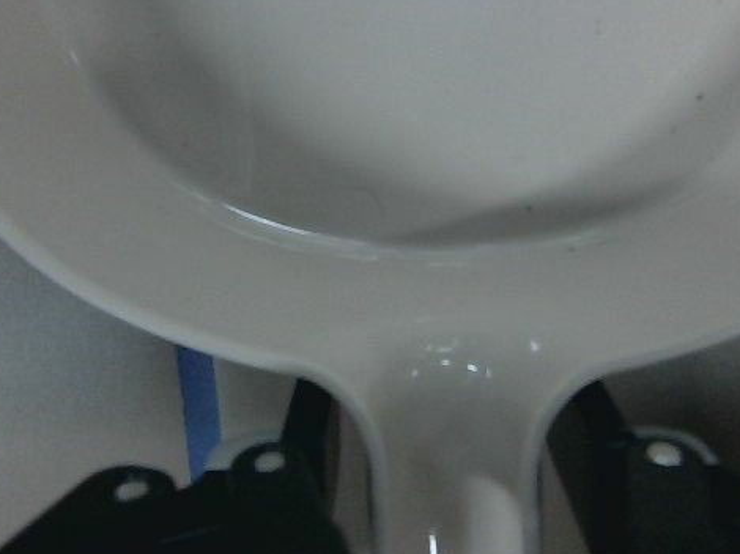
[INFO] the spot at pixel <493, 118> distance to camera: 15.6cm.
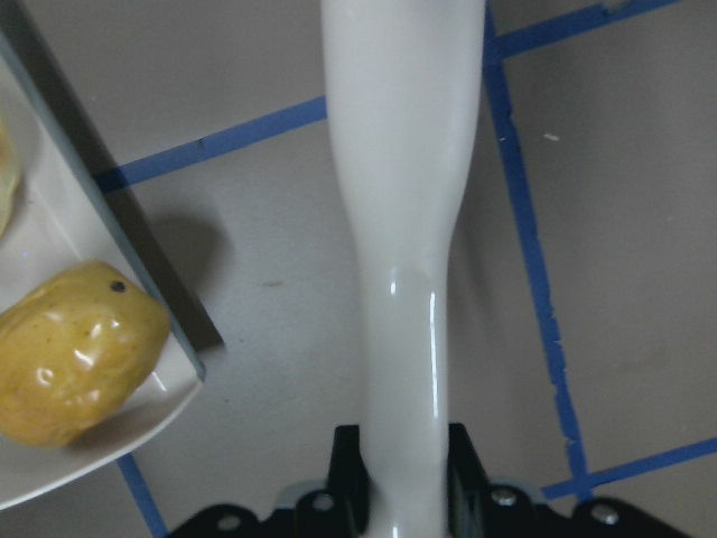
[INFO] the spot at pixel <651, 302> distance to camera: 26.8cm.
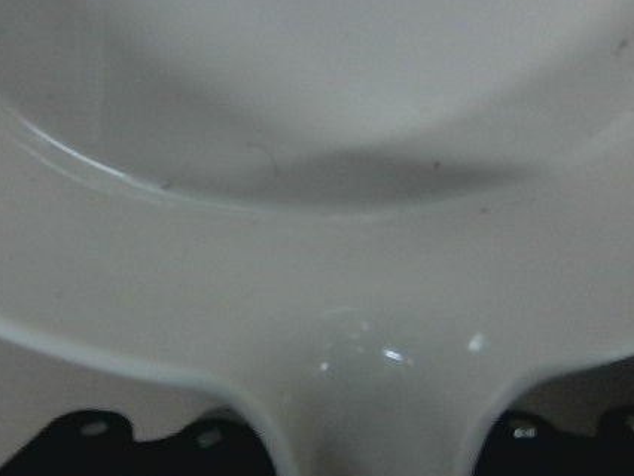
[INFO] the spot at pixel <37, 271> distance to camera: 13.1cm.
